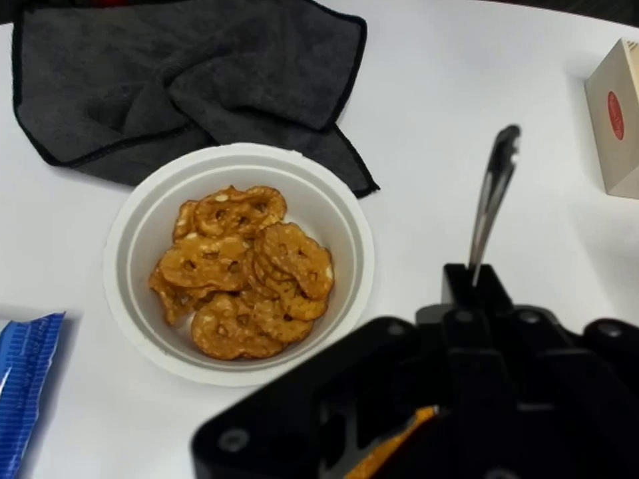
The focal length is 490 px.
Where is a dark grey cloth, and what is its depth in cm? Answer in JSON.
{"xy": [156, 80], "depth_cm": 34.9}
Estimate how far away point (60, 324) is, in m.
0.293
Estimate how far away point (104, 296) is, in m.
0.322
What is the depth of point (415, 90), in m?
0.445
